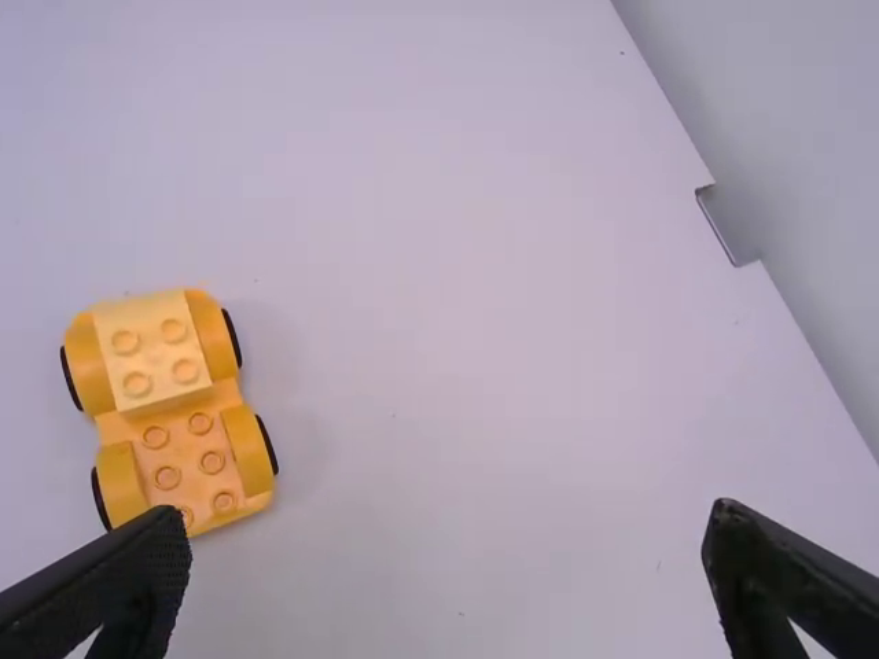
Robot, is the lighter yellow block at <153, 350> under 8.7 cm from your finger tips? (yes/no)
No.
